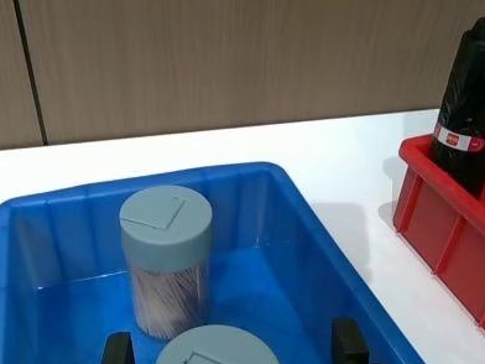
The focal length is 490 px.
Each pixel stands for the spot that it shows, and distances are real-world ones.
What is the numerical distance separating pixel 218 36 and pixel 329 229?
203 mm

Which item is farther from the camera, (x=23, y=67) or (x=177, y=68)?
(x=177, y=68)

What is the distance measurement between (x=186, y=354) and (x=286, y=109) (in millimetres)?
371

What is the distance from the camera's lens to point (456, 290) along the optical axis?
0.336 meters

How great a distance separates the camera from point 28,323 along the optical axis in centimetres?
25.0

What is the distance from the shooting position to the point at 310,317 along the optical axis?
0.287 meters

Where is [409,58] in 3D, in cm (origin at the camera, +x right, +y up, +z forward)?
(17.7, 13.1, 52.7)

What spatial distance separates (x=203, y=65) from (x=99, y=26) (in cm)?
10.2

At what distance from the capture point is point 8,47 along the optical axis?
1.297 feet

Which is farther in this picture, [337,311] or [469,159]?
[469,159]

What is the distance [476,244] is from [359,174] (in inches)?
6.13

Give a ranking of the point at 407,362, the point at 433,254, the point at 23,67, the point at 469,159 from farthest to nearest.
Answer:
the point at 23,67, the point at 433,254, the point at 469,159, the point at 407,362

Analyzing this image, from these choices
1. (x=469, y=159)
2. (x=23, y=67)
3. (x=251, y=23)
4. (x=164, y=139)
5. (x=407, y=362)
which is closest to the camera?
(x=407, y=362)

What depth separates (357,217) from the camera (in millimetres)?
403

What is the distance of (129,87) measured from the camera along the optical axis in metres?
0.449

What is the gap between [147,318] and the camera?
0.269 m

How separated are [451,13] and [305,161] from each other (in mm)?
220

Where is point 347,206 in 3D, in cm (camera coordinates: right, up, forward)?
(8.7, -2.0, 41.5)

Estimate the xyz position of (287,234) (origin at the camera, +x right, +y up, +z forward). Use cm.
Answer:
(2.7, -3.2, 30.3)

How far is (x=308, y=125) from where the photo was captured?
526mm

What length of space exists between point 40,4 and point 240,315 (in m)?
0.292

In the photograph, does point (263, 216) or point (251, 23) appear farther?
point (251, 23)

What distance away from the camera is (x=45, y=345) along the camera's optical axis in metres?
0.272
